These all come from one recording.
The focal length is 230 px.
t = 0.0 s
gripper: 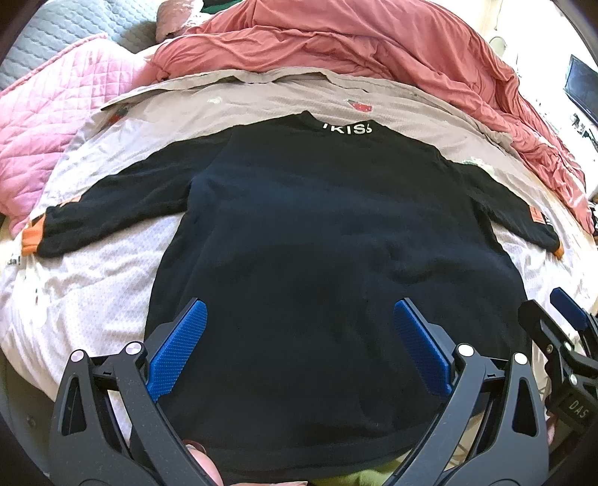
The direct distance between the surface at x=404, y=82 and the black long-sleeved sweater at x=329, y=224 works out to 61 centimeters.
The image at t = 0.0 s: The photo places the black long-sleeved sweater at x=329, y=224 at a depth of 23 centimeters.
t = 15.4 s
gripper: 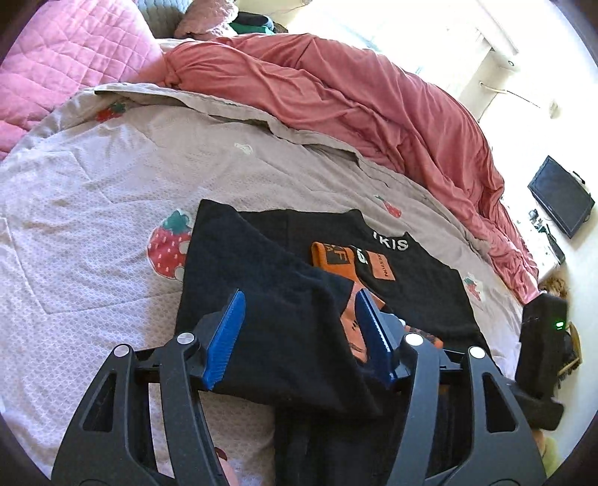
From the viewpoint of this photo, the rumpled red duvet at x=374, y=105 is 51 centimeters away.
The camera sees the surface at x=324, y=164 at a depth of 46 centimeters.
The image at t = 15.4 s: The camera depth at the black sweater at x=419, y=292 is 30 centimeters.
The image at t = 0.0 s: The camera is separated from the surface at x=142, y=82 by 46 centimeters.
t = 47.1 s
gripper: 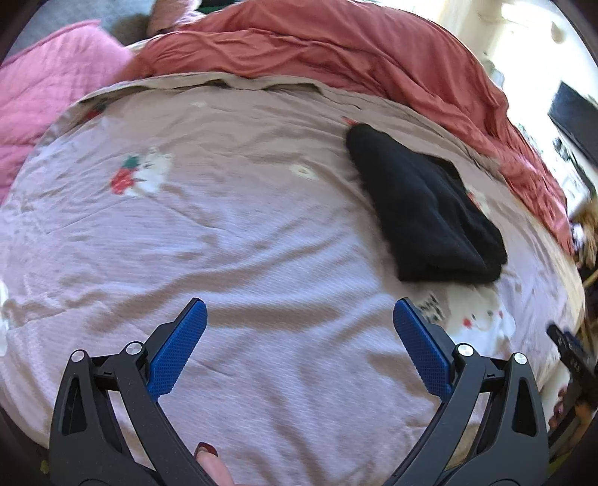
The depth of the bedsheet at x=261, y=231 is 21 centimeters.
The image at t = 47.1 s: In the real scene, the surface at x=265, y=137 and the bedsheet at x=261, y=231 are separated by 18 centimeters, point to point.
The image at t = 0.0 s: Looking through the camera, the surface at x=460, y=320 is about 17 centimeters away.
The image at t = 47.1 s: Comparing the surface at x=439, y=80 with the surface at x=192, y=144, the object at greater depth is the surface at x=439, y=80.
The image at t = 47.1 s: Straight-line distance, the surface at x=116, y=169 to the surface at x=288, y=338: 28 centimeters.
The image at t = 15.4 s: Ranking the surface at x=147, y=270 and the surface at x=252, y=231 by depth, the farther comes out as the surface at x=252, y=231.
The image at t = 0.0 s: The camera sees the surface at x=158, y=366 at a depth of 6 centimeters.
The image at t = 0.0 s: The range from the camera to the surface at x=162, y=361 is 7 centimeters.
